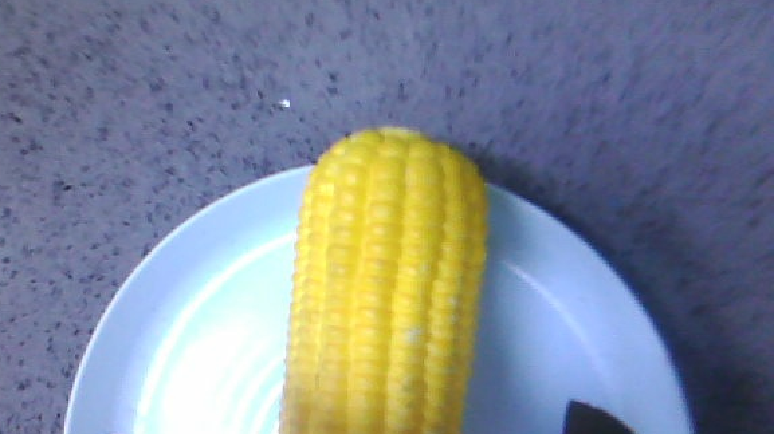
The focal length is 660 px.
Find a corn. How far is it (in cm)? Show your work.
Position in the image: (393, 213)
Edges: (285, 376), (464, 393)
Span in the image = √((464 − 285)² + (393 − 376)²) = 180 px
True span ≈ 4.5 cm
Depth = focal length × true span ÷ span in the image = 660 × 4.5 ÷ 180 = 16.5 cm
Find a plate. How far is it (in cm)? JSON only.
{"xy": [179, 377], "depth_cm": 21.7}
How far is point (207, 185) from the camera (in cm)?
22.4
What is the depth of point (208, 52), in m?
0.226
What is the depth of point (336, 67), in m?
0.217
